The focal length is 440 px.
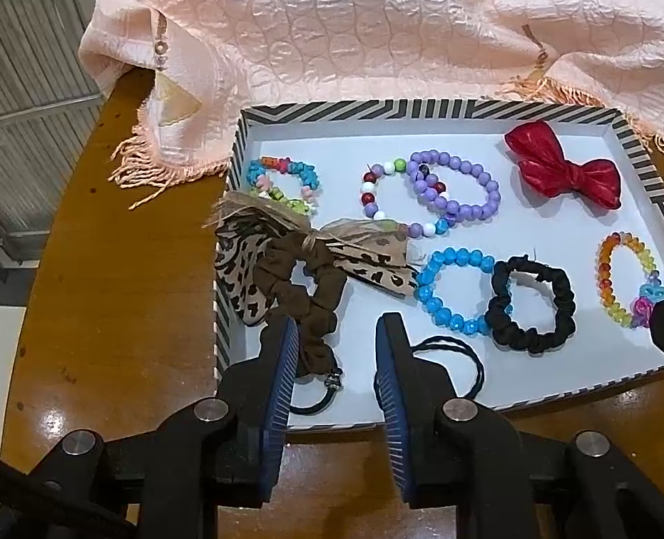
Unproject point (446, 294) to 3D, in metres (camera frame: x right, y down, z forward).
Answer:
(0.073, 0.017, 0.273)

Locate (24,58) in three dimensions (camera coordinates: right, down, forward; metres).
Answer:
(-0.606, -0.387, 0.622)

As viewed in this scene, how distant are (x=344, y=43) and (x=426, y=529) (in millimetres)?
368

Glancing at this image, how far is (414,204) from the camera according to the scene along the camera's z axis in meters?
0.306

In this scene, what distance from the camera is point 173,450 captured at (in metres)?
0.070

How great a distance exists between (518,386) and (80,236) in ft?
1.091

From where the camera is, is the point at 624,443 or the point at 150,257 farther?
the point at 150,257

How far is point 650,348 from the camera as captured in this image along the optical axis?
24.6 centimetres

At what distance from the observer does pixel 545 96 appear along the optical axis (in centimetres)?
35.1

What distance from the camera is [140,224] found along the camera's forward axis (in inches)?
12.24

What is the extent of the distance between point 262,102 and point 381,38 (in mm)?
120

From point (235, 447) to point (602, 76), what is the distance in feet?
1.493

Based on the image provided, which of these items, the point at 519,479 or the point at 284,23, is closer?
the point at 519,479

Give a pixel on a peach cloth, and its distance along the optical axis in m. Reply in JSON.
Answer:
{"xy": [409, 20], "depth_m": 0.316}

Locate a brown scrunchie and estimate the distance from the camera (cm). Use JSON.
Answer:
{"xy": [317, 306], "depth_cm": 24.8}

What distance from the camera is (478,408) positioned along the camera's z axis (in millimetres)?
80

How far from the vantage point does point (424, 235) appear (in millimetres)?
292

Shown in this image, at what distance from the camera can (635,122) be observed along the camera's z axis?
0.349 meters
